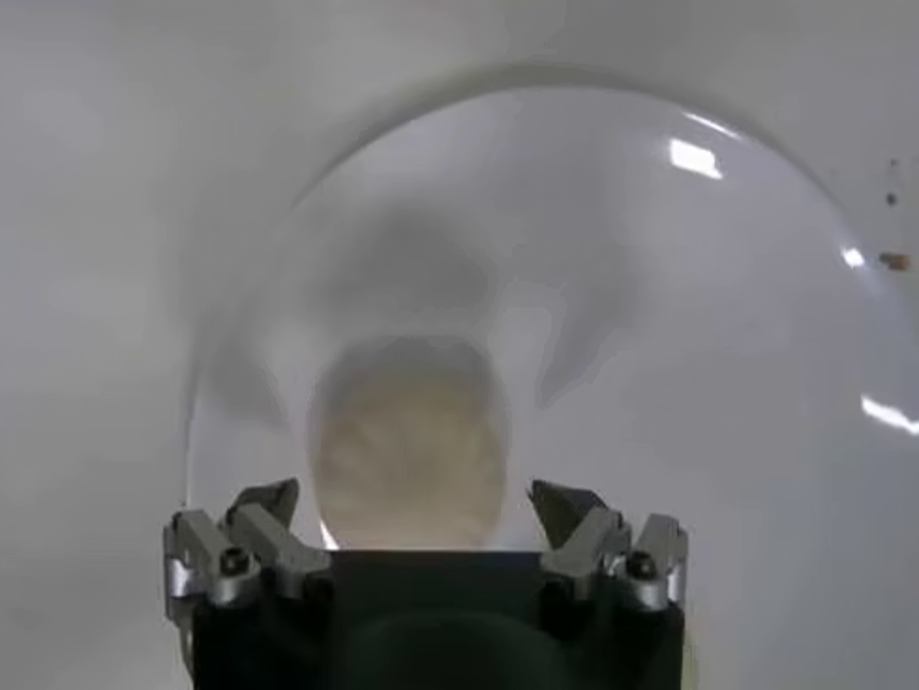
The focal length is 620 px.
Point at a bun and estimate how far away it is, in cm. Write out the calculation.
Location: (409, 443)
Opposite edges: (314, 443), (503, 443)
Size in pixels = 503 − 314 = 189 px
Actual size ≈ 8.1 cm
Depth = focal length × actual size / size in pixels = 620 × 8.1 / 189 = 26.6 cm
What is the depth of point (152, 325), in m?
0.261
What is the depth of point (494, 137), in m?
0.243
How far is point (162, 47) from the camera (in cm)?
26.3
